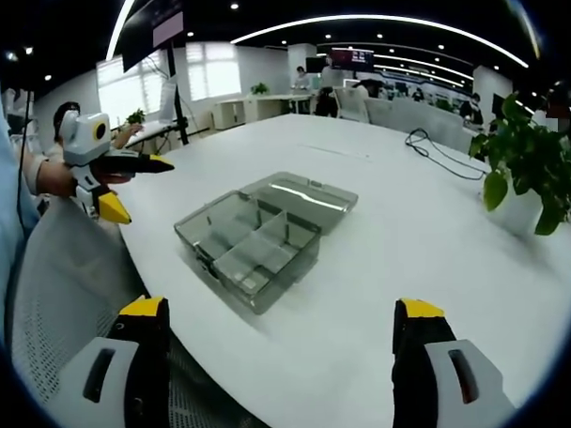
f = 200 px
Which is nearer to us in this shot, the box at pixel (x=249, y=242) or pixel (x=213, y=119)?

The box at pixel (x=249, y=242) is the nearer one.

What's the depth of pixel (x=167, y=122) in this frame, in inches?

Somewhere near 30.4 inches.

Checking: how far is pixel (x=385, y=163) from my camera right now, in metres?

0.495 metres.

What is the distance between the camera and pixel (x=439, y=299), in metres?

0.172 metres or so.

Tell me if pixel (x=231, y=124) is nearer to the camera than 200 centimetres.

no

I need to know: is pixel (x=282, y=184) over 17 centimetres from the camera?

yes

